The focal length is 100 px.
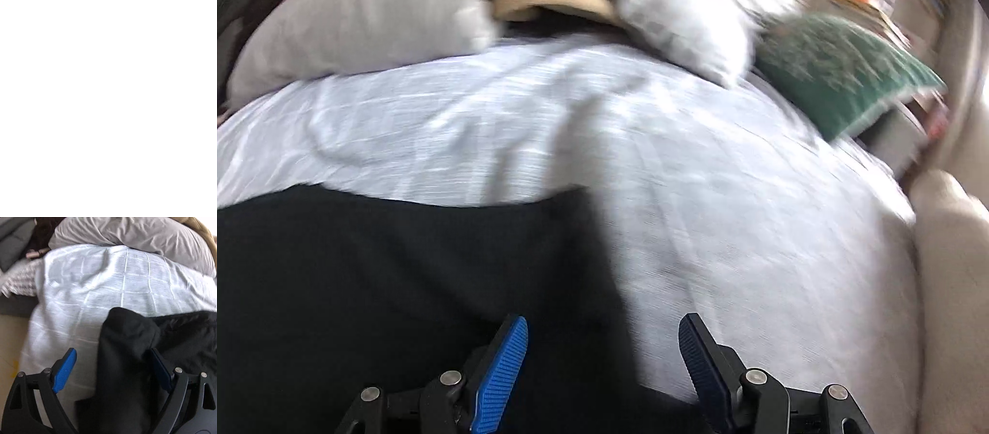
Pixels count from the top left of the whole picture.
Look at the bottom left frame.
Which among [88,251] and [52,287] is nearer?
[52,287]

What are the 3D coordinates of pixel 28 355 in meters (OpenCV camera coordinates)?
(-0.144, 0.055, 0.137)

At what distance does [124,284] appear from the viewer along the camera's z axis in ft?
0.72

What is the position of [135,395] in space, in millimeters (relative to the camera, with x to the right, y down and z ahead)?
(26, 71, 83)

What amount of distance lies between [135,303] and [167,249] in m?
0.32

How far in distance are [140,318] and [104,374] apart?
86mm

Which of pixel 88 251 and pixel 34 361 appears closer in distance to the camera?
pixel 34 361

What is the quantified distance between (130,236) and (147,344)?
394 millimetres

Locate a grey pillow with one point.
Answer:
(132,231)

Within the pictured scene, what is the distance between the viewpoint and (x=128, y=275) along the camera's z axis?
0.24 m

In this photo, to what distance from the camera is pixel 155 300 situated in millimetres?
194

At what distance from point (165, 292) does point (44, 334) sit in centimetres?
27.4

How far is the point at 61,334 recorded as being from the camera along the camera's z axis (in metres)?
0.16

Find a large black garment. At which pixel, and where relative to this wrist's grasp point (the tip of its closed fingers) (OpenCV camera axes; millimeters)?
(191, 343), offset (125, -3, -10)

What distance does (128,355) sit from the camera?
110 millimetres

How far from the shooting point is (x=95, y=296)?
7.96 inches

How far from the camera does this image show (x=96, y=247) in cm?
30.7

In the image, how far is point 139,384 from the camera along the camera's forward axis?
0.09 meters

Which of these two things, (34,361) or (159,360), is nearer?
(159,360)

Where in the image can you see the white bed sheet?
(116, 287)
